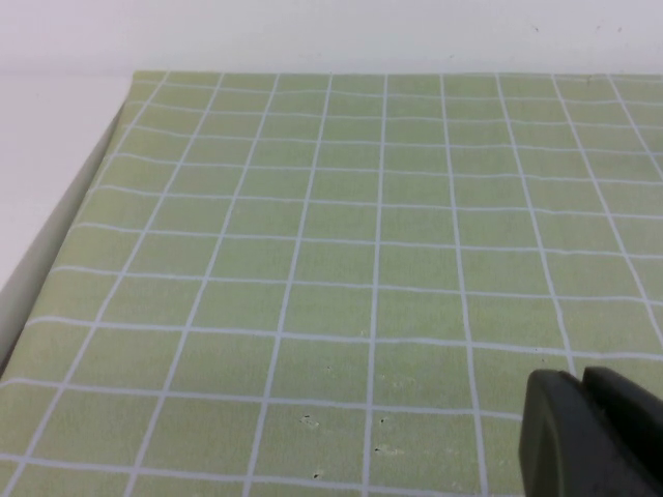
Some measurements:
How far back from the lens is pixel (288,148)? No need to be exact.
43 centimeters
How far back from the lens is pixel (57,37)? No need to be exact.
51 centimeters
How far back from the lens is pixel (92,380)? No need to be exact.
28 centimeters
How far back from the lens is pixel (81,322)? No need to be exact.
31 centimeters
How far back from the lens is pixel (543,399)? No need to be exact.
10 centimeters
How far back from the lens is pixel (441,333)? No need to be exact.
31 centimeters
